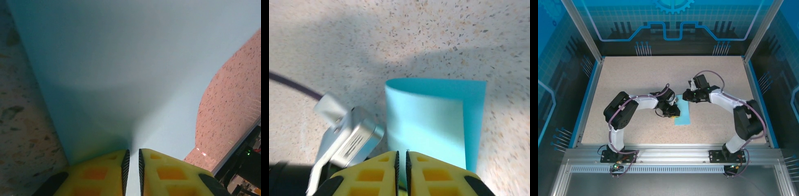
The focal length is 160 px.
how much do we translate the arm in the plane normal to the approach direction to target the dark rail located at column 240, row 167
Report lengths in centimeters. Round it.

22cm right; 20cm down

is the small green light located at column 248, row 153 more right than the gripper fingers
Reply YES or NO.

YES

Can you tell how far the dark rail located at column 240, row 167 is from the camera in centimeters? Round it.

32cm

